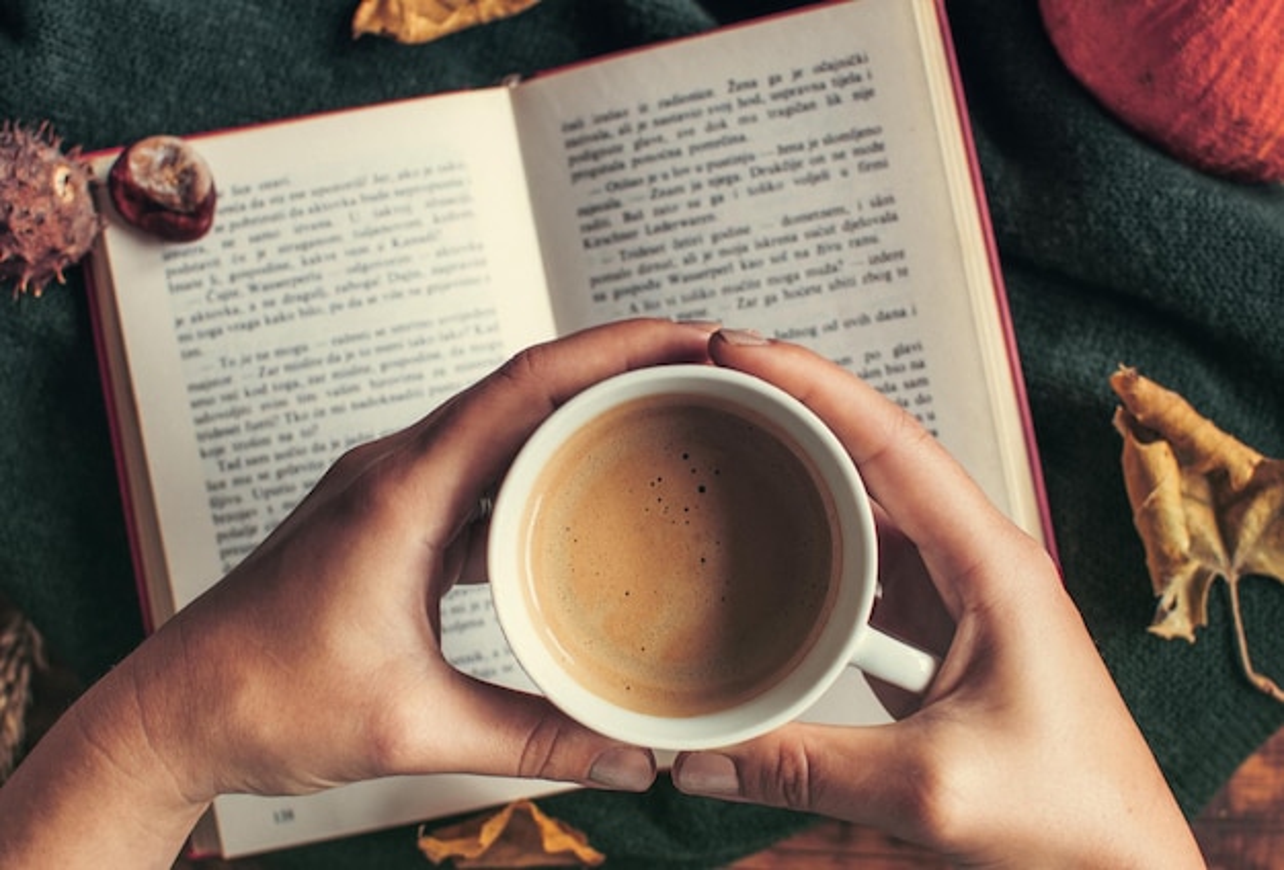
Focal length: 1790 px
In this image, the depth of the coffee in cup located at <681, 555> is roughly 42.0 centimeters.
The span of the white coffee cup located at <829, 641> from edge to edge is 8.4 centimeters.
Judging from the image, the yellow autumn leaf located at <1196, 507> is about 10.3 centimeters long.
To fit around the chestnut located at <165, 187>, the fingers should spread 3.2 centimeters.
The real width of the coffee in cup located at <681, 555> is roughly 7.5 centimeters.
